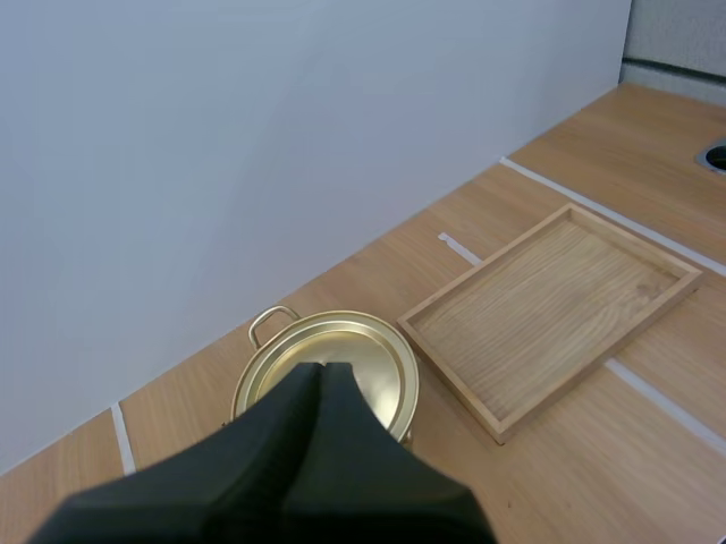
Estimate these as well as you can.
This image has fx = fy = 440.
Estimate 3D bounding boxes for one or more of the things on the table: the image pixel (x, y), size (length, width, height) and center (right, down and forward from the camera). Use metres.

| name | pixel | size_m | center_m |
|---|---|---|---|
| wooden tray | [512, 336] | [0.263, 0.161, 0.024] | [0.185, 0.036, 0.455] |

